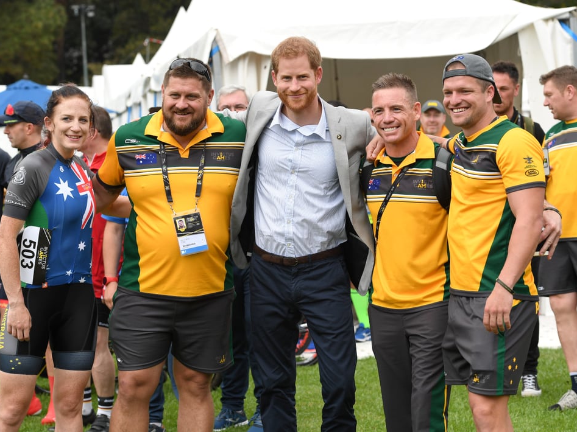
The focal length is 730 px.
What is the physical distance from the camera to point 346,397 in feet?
13.0

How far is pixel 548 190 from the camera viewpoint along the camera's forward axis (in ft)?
19.1

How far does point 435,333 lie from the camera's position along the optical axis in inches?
142

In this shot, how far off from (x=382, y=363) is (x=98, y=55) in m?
44.0

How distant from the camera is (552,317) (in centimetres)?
879

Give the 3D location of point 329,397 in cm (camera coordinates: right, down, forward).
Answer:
(23, 99, 400)

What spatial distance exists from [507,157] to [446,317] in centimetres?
86

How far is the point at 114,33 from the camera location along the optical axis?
41603 millimetres

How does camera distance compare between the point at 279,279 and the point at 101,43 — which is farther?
the point at 101,43

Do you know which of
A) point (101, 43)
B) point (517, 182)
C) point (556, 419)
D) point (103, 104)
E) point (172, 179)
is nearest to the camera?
point (517, 182)

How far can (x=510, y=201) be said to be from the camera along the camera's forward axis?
329cm

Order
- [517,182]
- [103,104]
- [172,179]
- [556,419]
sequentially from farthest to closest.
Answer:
[103,104] → [556,419] → [172,179] → [517,182]

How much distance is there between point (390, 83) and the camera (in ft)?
12.4

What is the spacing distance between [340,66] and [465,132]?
913 cm

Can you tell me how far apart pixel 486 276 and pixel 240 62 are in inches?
207

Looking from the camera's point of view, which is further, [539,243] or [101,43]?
[101,43]

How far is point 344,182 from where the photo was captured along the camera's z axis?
3.90 metres

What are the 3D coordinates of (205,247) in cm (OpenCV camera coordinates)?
(-43, 16, 382)

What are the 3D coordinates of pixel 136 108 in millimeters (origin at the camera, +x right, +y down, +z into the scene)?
(-2681, -1904, 12876)

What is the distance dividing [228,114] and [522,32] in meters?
5.10

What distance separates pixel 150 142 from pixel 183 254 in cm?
64

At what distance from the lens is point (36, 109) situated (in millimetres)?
5696

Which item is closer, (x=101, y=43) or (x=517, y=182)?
(x=517, y=182)
